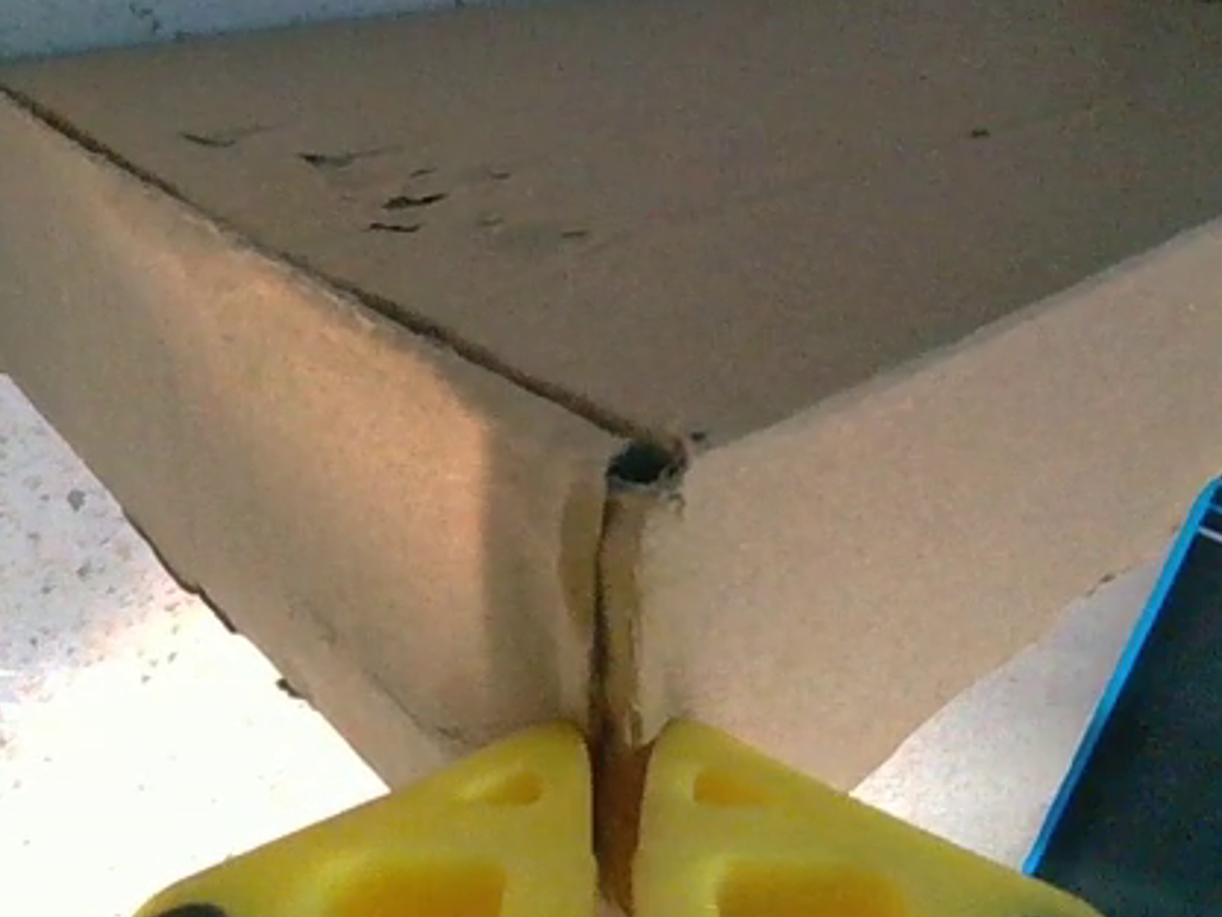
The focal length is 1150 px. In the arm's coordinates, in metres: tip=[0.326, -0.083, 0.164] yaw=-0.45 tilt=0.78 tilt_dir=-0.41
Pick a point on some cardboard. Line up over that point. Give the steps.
Cardboard: pixel (621, 360)
Where the gripper would land: (388, 616)
Error right in the picture ≈ 0.012 m
Error up in the picture ≈ 0.031 m
Picture right, in the arm's axes = (cos(yaw), sin(yaw)) = (cos(-0.45), sin(-0.45)) = (0.900, -0.435)
Picture up, in the arm's axes = (-sin(yaw), cos(yaw)) = (0.435, 0.900)
Move = error right × picture right + error up × picture up = 0.012 × (0.900, -0.435) + 0.031 × (0.435, 0.900) = (0.024, 0.023) m
New position = tip + move = (0.326, -0.083) + (0.024, 0.023) = (0.350, -0.060) m
Distance to move = √(0.024² + 0.023²) = 0.033 m
Lined up to begin with (within 0.02 m)? 0.033 ≥ 0.02, so no
